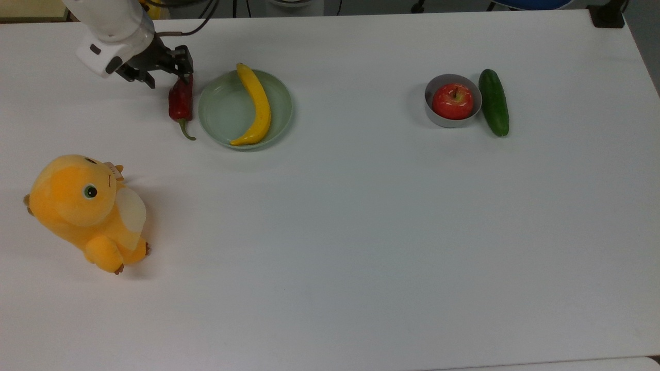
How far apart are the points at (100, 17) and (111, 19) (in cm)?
1.6
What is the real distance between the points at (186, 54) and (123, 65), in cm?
12.0
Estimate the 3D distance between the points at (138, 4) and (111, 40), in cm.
6.9
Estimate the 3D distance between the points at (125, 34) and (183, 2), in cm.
11.0
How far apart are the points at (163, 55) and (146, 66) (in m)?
0.036
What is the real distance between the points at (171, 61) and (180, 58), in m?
0.045
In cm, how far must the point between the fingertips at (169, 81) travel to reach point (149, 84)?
4.0
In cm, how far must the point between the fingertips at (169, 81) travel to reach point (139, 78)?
6.5
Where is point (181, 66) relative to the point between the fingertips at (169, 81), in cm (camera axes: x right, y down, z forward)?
4.1, -1.9, -4.9
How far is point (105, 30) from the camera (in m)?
0.686
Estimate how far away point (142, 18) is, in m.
0.717
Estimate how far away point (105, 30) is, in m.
0.686
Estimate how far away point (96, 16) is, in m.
0.647
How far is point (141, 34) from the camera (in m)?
0.728
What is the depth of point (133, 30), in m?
0.712
